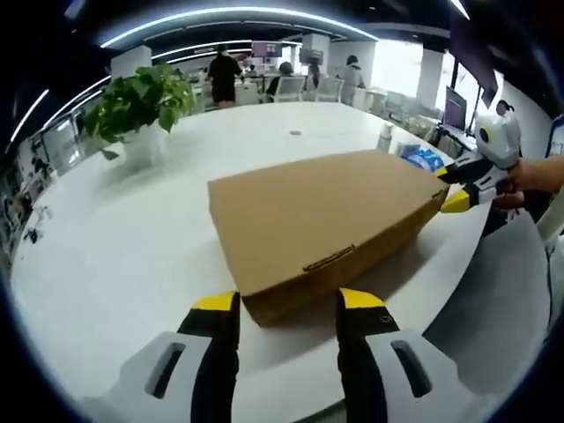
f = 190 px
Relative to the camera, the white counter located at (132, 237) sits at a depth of 238 millimeters.
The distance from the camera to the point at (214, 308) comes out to 81 millimeters.
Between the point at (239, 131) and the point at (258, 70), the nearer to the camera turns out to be the point at (239, 131).
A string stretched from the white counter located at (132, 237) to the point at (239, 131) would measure 491 millimeters.
